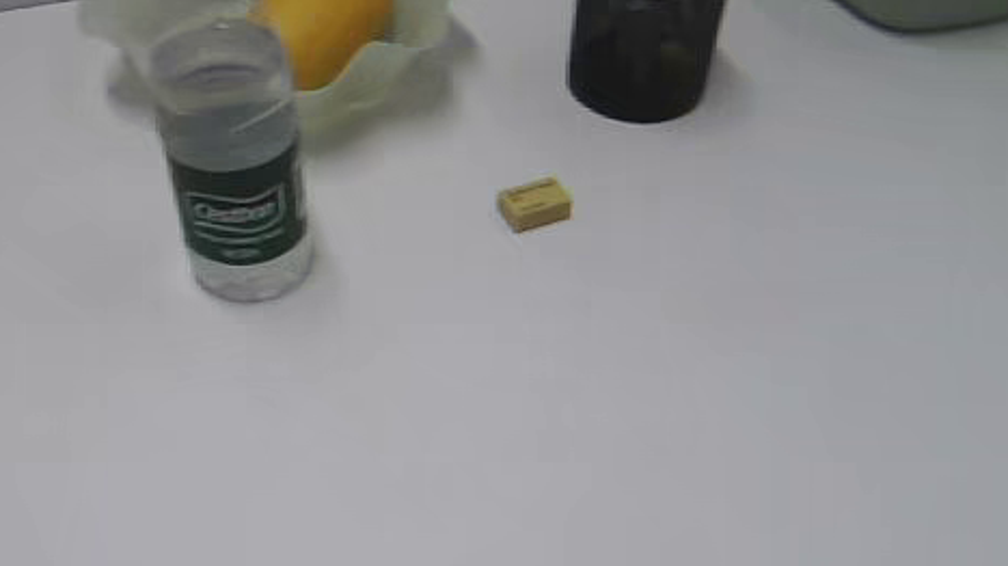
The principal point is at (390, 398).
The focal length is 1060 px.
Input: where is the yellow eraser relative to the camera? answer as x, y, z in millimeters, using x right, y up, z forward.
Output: [72, 90, 504]
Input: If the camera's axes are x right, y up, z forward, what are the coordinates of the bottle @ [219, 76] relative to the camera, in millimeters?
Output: [-64, 119, 400]
